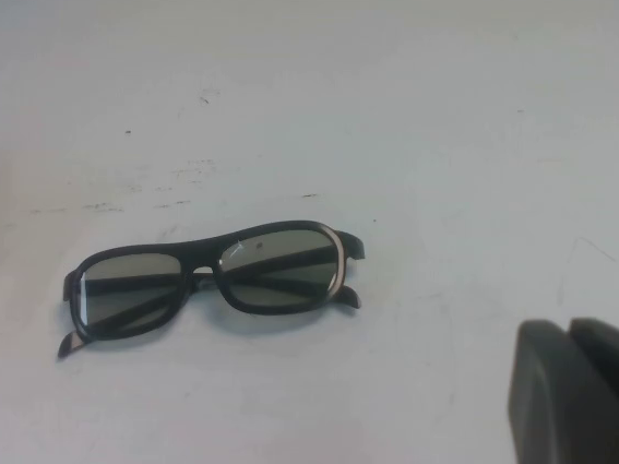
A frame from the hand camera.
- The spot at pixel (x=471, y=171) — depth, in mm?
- 427mm
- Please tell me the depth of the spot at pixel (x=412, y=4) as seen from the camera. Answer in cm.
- 64.5cm
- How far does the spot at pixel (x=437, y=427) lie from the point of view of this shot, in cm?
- 28.8cm
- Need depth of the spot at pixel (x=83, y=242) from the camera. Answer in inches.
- 16.8in
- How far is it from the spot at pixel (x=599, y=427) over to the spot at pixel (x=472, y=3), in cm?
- 61.0cm
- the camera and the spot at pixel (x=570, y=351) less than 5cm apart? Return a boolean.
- False
